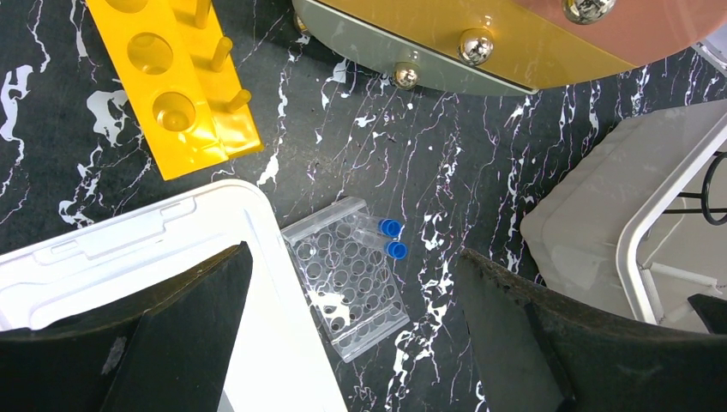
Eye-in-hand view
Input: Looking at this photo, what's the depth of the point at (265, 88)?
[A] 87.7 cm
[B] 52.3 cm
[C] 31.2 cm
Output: C
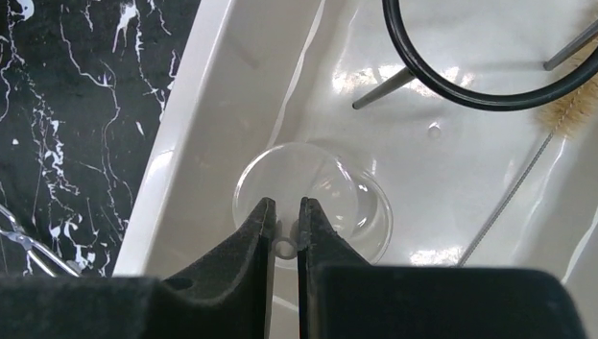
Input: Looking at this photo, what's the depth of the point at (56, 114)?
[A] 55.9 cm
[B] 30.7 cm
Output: B
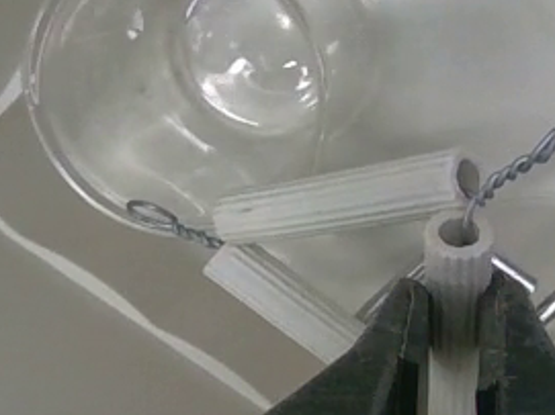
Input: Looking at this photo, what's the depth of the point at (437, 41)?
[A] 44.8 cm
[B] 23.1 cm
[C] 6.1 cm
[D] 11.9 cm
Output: B
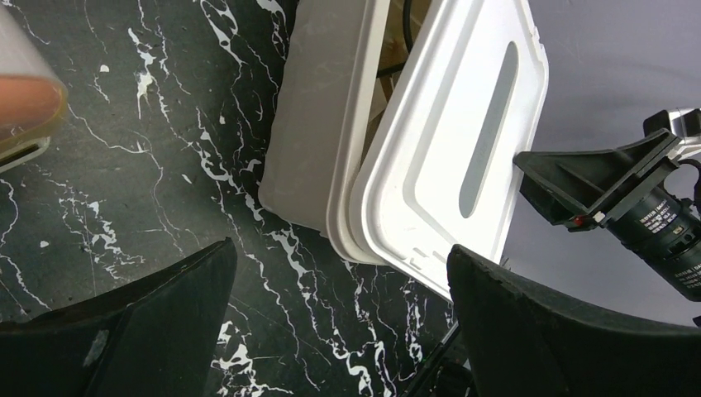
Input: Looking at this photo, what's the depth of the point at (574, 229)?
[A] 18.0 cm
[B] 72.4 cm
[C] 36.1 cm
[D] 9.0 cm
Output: C
